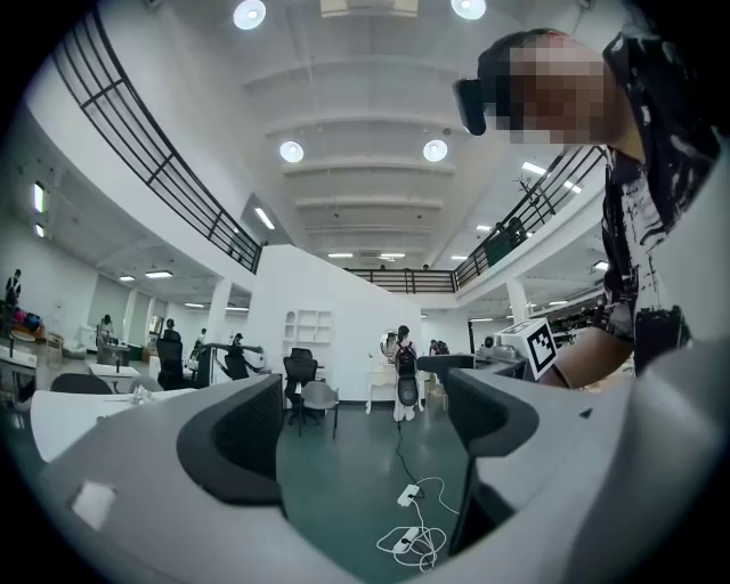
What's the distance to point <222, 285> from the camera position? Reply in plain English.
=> The camera is separated from point <222, 285> by 294.5 centimetres.
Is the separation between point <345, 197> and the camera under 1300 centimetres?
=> yes
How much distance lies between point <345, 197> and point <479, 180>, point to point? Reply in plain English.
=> The vector from point <345, 197> to point <479, 180> has a length of 441.1 centimetres.
